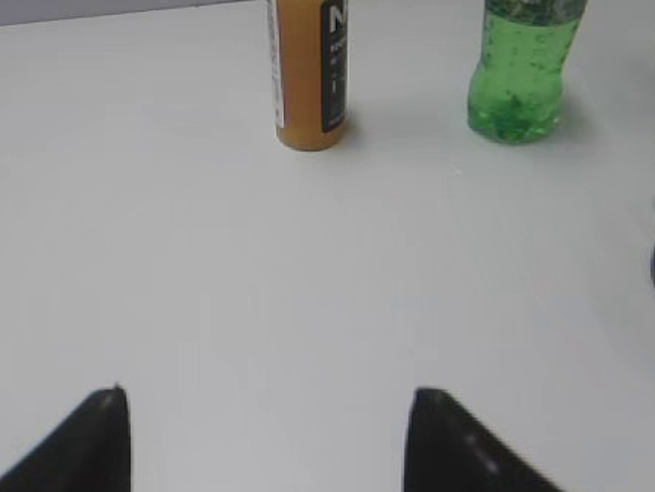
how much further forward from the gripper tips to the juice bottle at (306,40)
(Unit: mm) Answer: approximately 337 mm
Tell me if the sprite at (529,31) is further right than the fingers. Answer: yes
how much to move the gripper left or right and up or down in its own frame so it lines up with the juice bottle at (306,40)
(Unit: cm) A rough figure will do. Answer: 3 cm right, 4 cm up
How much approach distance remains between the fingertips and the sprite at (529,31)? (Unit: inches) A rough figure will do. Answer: approximately 13 in
